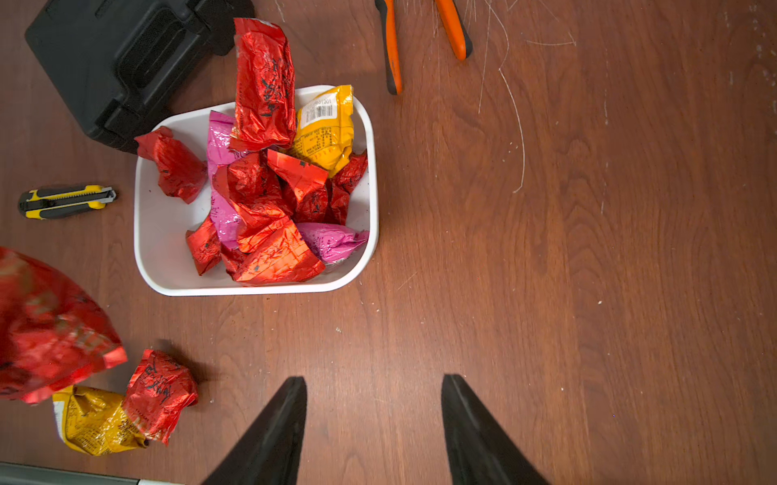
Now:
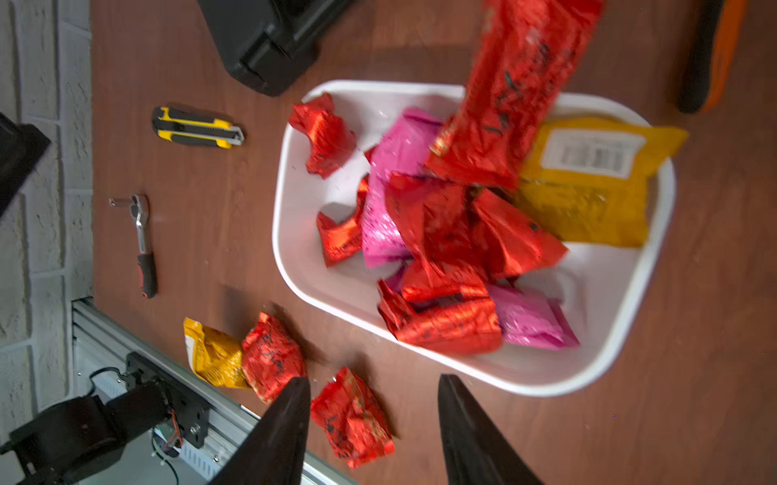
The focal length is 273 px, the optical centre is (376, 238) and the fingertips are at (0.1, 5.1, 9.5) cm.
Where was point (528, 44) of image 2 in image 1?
[267, 62]
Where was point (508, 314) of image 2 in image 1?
[316, 236]
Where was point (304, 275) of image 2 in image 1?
[173, 281]
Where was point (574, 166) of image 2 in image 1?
[311, 120]
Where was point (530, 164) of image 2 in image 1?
[296, 131]
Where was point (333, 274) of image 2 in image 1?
[205, 278]
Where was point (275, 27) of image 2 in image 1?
[124, 95]
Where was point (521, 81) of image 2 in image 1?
[273, 83]
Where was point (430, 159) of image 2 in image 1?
[232, 142]
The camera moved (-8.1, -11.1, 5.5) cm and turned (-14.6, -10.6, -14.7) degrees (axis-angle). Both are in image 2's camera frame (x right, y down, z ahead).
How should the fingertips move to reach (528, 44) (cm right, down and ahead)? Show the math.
Match in image 1: (267, 62)
Lens distortion: small
Without the rotation = (267, 62) rotated by (14.6, 10.6, 14.7) degrees = (369, -68)
Disparity in x = 369 − 528 = -159 px
Pixels from centre = 369 − 376 = -7 px
Depth = (focal length × move right − pixels from centre × move ahead) / disparity = (273 × (-8.1) − (-7) × 5.5) / (-159) = (-2211.3 − (-38.5)) / (-159) = -2172.8 / (-159) = 13.7 cm
Right of the camera ≈ 7.7 cm
Down from the camera ≈ -9.2 cm
From the fingertips = (right, down, depth) − fingertips = (7.7, -9.2, 13.7) − (0.1, 5.1, 9.5) = (7.6, -14.3, 4.2) cm
Would the fingertips close on that exact spot? no
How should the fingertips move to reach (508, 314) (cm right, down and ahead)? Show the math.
Match in image 1: (316, 236)
Lens distortion: small
Without the rotation = (316, 236) rotated by (14.6, 10.6, 14.7) degrees = (377, 157)
Disparity in y = 157 − 314 = -157 px
Pixels from centre = 157 − 238 = -81 px
Depth = (focal length × move down − pixels from centre × move ahead) / disparity = (273 × (-11.1) − (-81) × 5.5) / (-157) = (-3030.3 − (-445.5)) / (-157) = -2584.8 / (-157) = 16.5 cm
Right of the camera ≈ 8.0 cm
Down from the camera ≈ 4.3 cm
From the fingertips = (right, down, depth) − fingertips = (8.0, 4.3, 16.5) − (0.1, 5.1, 9.5) = (7.9, -0.8, 7.0) cm
Would the fingertips close on that exact spot? no
